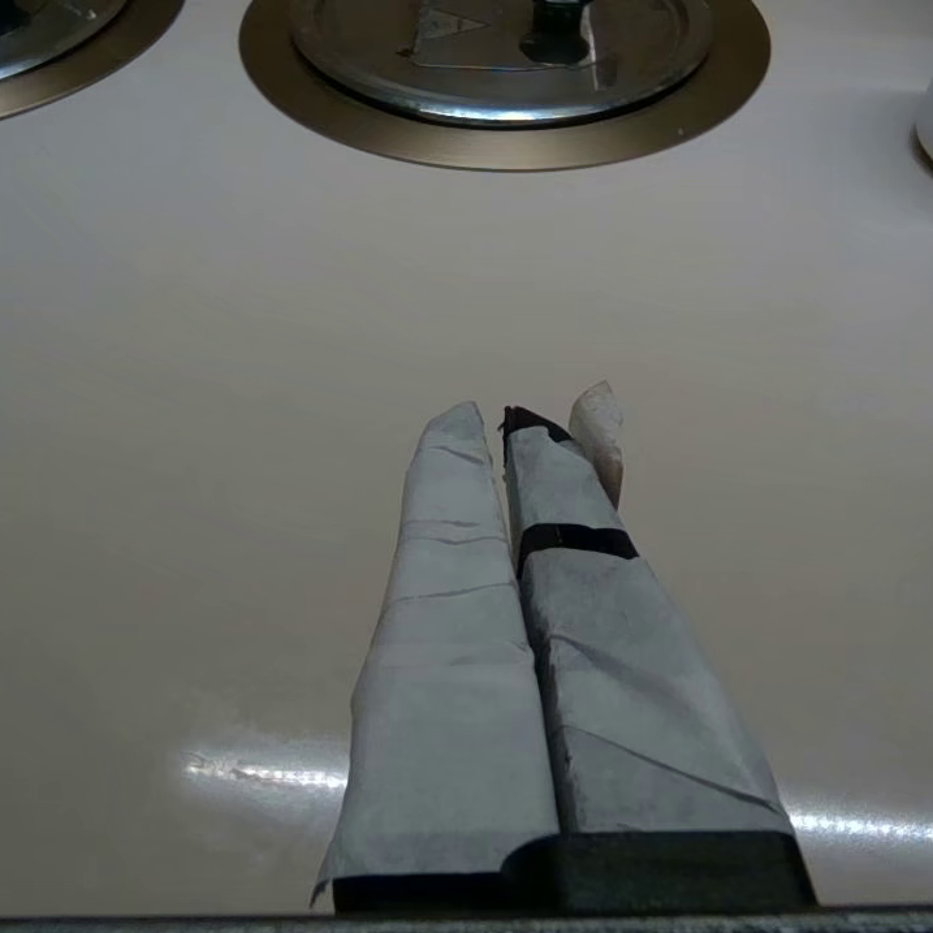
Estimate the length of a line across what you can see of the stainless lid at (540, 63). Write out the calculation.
True size ≈ 19.5 cm
Opposite edges: (311, 63), (702, 63)
Size in the image = 702 − 311 = 391 px
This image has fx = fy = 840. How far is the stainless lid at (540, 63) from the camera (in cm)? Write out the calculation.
Distance from the camera = focal length × true size / size in the image = 840 × 19.5 / 391 = 41.9 cm
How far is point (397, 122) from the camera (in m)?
0.401
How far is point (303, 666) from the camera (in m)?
0.239
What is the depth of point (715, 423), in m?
0.291
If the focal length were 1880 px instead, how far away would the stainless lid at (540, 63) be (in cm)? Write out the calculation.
Distance from the camera = focal length × true size / size in the image = 1880 × 19.5 / 391 = 93.8 cm
